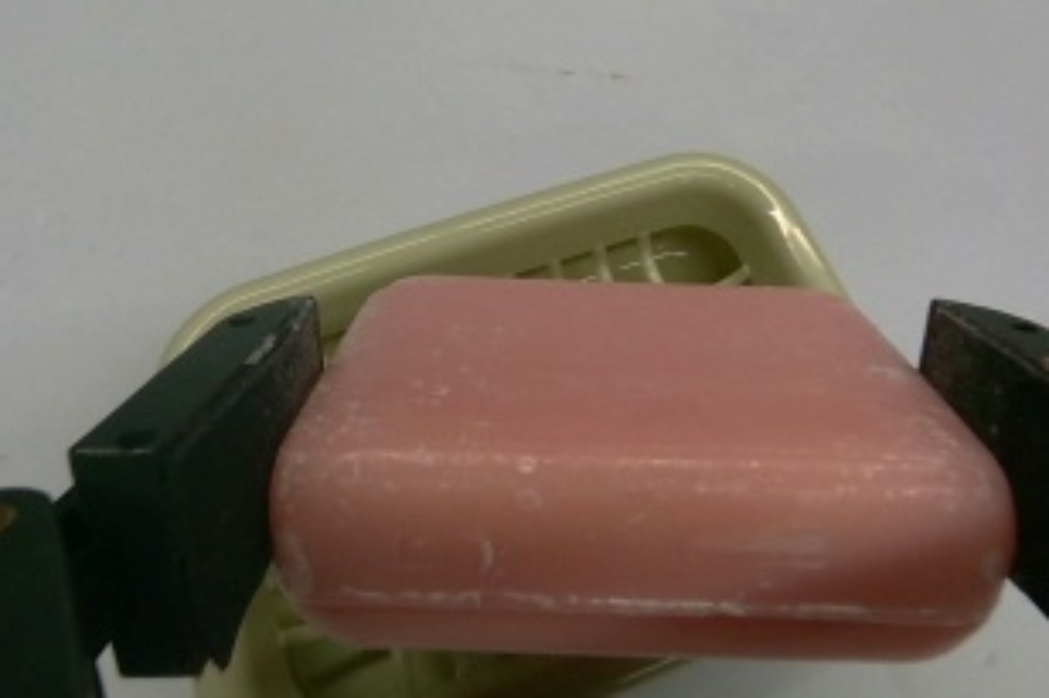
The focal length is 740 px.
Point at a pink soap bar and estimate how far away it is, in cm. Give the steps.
Position in the image: (621, 471)
Edges: (281, 458), (1003, 481)
Size in the image = √((1003 - 281)² + (481 - 458)²) = 722 px
True size ≈ 7.1 cm
Distance from the camera = focal length · true size / size in the image = 740 · 7.1 / 722 = 7.3 cm
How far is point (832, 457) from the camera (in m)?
0.071
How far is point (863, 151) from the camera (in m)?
0.188
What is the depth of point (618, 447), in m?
0.072
